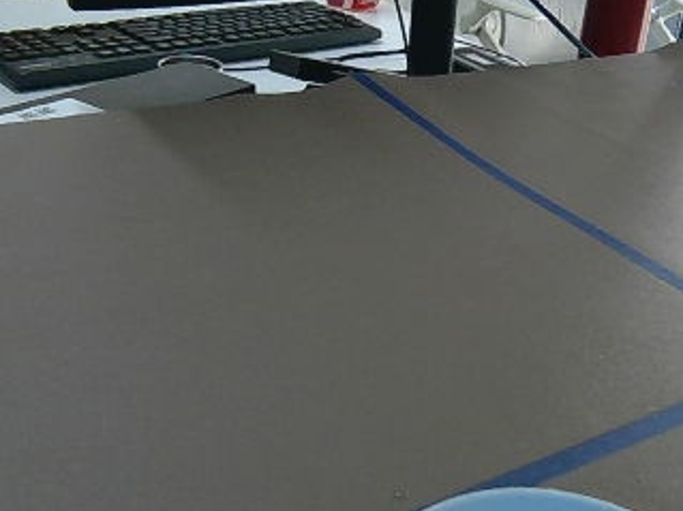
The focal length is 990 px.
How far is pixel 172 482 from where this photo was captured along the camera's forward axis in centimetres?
33.8

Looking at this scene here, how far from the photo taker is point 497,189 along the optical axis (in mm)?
577

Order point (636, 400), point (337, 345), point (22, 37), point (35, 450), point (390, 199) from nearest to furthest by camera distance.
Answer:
point (35, 450), point (636, 400), point (337, 345), point (390, 199), point (22, 37)

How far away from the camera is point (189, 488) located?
0.34 m

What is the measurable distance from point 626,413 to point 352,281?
0.483 ft

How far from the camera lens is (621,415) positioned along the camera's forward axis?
381mm

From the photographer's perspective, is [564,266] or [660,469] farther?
[564,266]

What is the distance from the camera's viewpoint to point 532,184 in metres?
0.59

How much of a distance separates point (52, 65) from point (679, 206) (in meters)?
0.64

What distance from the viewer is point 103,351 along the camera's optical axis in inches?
16.01

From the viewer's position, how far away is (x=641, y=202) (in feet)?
1.88

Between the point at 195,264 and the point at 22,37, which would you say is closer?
the point at 195,264

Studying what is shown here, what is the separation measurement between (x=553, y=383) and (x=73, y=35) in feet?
2.64

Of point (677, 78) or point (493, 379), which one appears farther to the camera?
point (677, 78)

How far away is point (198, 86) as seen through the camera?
793 mm

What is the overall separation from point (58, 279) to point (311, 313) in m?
0.12

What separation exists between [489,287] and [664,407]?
11.2 centimetres

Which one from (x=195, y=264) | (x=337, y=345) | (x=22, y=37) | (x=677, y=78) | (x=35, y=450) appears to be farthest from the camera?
(x=22, y=37)

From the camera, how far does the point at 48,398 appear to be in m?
0.38

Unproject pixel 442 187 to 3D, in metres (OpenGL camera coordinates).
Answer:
(0.059, 0.040, -0.575)

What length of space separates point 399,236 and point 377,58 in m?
0.63

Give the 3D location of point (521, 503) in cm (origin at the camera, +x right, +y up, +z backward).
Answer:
(3.9, -5.4, -21.3)

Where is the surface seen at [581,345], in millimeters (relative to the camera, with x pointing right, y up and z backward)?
(106, -40, -428)
